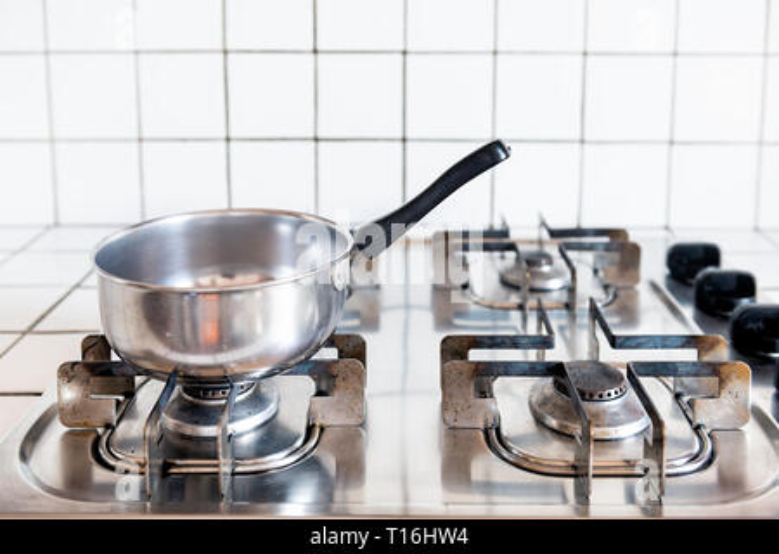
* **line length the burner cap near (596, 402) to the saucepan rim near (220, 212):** 306 millimetres
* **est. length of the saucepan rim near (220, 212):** 179 millimetres
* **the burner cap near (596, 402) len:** 78 millimetres
